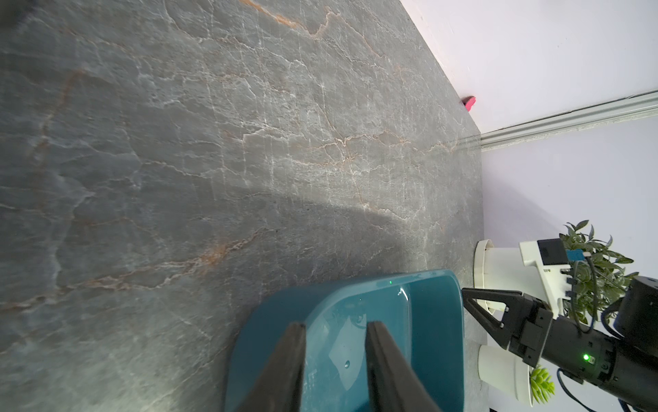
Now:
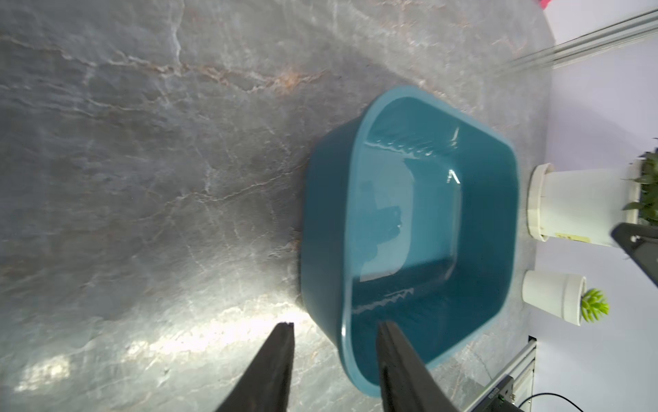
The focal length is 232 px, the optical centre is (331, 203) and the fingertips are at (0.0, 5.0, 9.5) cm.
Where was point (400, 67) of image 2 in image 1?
[343, 199]
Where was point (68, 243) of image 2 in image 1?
out of view
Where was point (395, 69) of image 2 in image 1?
[338, 202]
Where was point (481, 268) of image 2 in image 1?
[435, 379]
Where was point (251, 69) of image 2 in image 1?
[164, 259]
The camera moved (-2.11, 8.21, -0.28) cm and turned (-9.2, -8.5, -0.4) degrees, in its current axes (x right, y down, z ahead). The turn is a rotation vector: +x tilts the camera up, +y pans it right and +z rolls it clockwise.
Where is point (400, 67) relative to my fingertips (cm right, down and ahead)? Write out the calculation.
In image 1: (343, 199)
Lens distortion: small, but non-square pixels can throw off triangulation
Estimated depth: about 22.1 cm
Right of the camera: about 6.6 cm
Down from the camera: about -12.2 cm
Offset = (right, down, depth) - fingertips = (6.6, -12.2, 22.1) - (0.0, 5.0, 9.5) = (6.6, -17.2, 12.6) cm
Between the fingers? no
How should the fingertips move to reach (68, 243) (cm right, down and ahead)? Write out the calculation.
In image 1: out of view, so can't triangulate
Estimated depth: about 9.9 cm
Right of the camera = (x - centre x) * depth / focal length = (68 - 331) * 9.9 / 232 = -11.2 cm
Down from the camera = (y - centre y) * depth / focal length = (243 - 203) * 9.9 / 232 = 1.7 cm
Offset = (right, down, depth) - fingertips = (-11.2, 1.7, 9.9) - (0.0, 5.0, 9.5) = (-11.2, -3.3, 0.4) cm
Between the fingers? no
